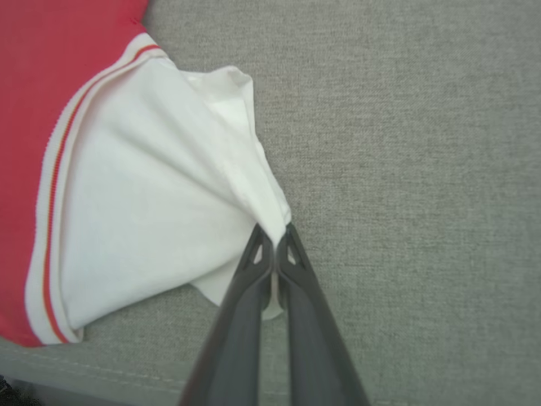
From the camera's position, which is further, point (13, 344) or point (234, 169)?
point (13, 344)

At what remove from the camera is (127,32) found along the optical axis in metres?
0.140

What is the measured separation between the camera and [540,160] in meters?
0.112

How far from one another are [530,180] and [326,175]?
0.082 m

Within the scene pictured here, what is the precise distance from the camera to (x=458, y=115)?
121 mm

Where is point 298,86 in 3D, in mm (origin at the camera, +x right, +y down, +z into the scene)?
(13, -56, 134)

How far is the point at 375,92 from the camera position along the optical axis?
0.419ft

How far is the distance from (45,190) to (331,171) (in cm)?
13.7

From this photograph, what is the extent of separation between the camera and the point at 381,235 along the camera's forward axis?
0.372ft

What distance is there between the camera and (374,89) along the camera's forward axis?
12.8cm

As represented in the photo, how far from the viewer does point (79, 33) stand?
0.485 feet

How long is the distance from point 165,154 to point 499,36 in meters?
0.166

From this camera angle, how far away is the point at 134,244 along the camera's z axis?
0.392ft

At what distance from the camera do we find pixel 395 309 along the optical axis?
0.107 metres

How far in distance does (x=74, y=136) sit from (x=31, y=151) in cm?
3.4

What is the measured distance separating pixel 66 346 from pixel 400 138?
0.179 meters

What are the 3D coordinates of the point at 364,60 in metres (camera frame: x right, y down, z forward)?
(0.045, -0.068, 0.133)

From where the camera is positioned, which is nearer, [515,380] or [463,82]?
[515,380]

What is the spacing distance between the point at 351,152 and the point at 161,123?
84 millimetres

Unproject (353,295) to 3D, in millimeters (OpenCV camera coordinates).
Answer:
(33, 36, 110)
